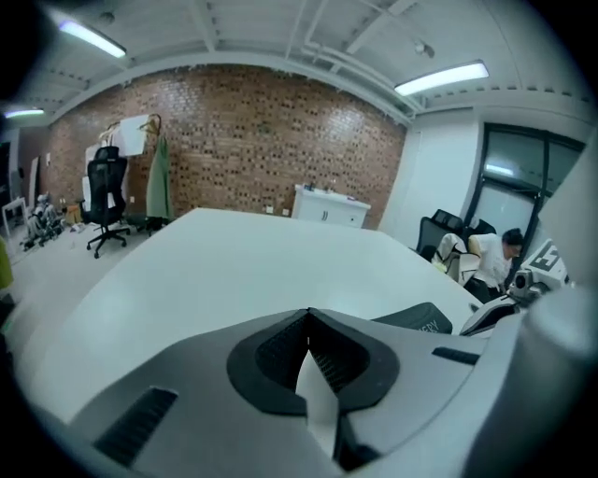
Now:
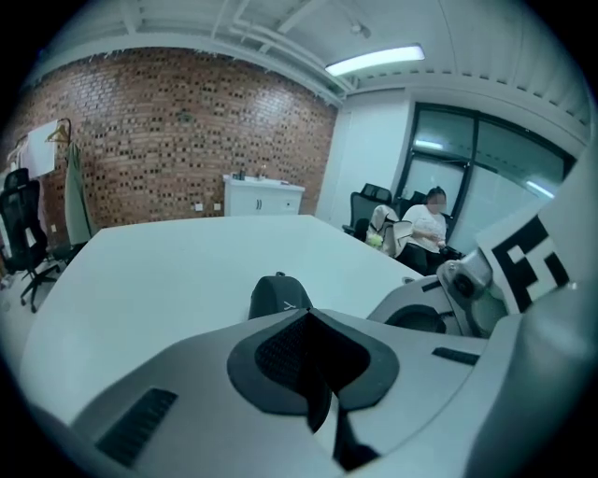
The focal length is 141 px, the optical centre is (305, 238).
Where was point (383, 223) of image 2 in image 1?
[450, 253]
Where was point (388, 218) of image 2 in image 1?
[455, 248]
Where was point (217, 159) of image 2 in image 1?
[291, 169]
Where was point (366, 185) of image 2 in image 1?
[438, 211]
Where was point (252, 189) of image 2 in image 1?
[320, 201]
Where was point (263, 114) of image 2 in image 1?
[336, 131]
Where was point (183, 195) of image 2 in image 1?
[257, 197]
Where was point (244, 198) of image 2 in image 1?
[312, 208]
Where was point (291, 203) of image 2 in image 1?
[356, 218]
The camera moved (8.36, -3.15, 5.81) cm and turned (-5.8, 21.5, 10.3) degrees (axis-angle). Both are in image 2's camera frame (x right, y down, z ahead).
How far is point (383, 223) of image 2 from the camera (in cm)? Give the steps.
Match in image 1: (450, 253)
Lens distortion: too large to triangulate
Estimated depth ~ 112.4 cm
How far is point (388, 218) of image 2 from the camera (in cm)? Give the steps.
Match in image 1: (455, 248)
Lens distortion: too large to triangulate
Estimated depth ~ 111.3 cm
